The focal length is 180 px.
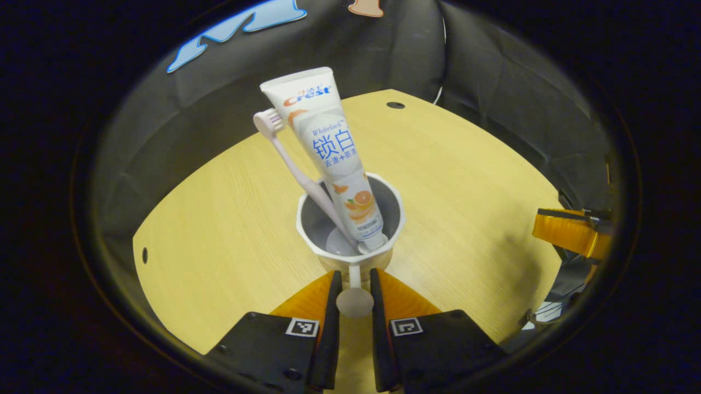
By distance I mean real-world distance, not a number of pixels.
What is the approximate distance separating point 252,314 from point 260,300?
0.225 meters

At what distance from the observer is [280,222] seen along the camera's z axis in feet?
0.994

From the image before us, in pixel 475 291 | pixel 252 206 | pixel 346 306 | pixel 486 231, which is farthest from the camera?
pixel 252 206

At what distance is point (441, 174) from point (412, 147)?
4.19 inches

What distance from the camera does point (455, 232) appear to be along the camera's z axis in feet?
0.863

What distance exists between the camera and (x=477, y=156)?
1.196 feet

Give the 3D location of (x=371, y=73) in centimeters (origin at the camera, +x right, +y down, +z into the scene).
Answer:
(8.4, -56.9, 50.8)

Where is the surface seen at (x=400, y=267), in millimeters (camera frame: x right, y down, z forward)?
(76, 114, 241)

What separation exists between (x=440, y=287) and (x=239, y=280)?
344 millimetres

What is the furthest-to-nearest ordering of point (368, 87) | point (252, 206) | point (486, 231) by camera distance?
point (368, 87), point (252, 206), point (486, 231)

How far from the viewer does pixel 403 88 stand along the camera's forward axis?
63.5cm

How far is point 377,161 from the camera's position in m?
0.363

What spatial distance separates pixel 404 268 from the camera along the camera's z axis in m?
0.239

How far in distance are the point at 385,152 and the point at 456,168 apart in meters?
0.172

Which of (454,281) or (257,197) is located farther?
(257,197)

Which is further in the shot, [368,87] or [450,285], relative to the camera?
[368,87]

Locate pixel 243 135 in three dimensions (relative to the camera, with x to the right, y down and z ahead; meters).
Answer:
(-0.362, -0.253, 0.478)

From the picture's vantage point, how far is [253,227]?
0.987ft

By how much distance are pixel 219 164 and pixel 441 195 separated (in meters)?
0.613

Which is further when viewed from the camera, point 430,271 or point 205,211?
point 205,211

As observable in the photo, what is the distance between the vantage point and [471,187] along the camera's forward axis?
1.026ft

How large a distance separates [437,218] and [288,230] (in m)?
0.266

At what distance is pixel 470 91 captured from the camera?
0.505 meters
